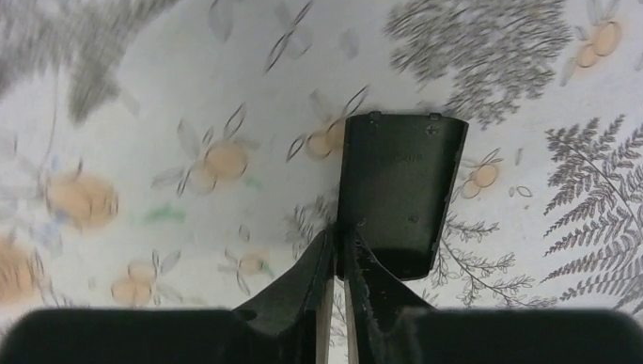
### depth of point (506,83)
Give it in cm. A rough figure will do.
13 cm.

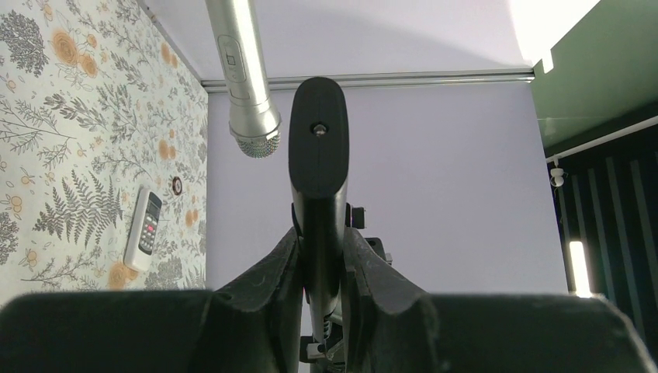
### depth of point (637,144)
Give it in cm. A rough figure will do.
207 cm.

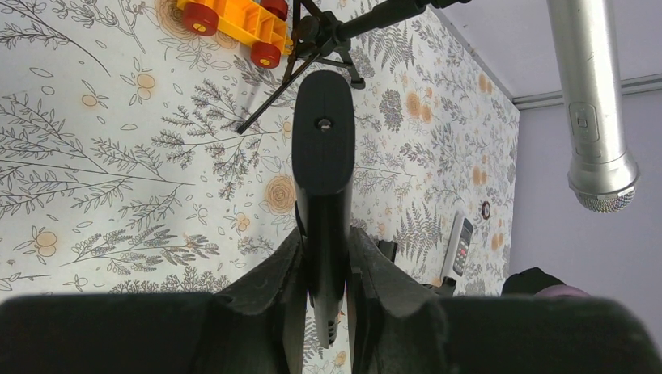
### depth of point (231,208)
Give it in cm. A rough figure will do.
32 cm.

